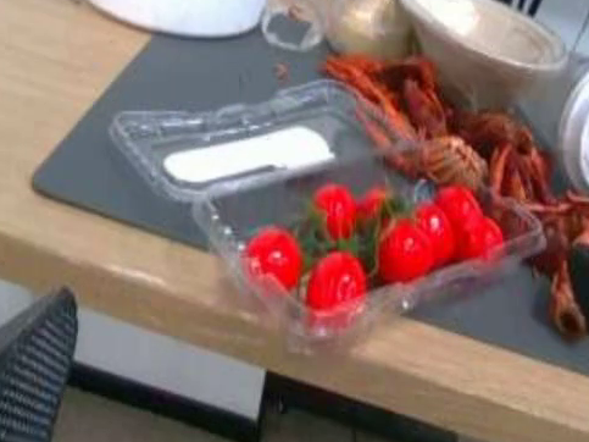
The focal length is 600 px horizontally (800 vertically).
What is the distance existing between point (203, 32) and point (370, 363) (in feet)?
1.078

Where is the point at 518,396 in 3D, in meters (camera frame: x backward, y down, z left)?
(-0.289, 0.064, -0.109)

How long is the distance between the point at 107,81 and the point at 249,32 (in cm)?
18.2

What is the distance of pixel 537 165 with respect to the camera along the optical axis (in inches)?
17.35

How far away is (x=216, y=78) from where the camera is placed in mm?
482

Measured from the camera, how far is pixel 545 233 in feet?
1.215

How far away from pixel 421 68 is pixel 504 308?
7.80 inches

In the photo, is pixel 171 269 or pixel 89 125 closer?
pixel 171 269

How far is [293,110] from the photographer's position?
442mm

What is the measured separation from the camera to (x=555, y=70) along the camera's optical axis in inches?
18.40

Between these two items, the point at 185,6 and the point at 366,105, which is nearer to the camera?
the point at 366,105

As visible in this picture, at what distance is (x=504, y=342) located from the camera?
316mm

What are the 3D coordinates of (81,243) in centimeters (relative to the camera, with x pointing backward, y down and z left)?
(-29.1, 0.9, 10.6)

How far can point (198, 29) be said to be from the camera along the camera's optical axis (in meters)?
0.530

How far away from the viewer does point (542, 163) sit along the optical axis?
463 millimetres

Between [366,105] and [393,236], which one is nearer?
[393,236]

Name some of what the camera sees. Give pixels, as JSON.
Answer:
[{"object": "tomato tray", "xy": [366, 246]}]

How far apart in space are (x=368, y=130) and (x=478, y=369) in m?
0.185
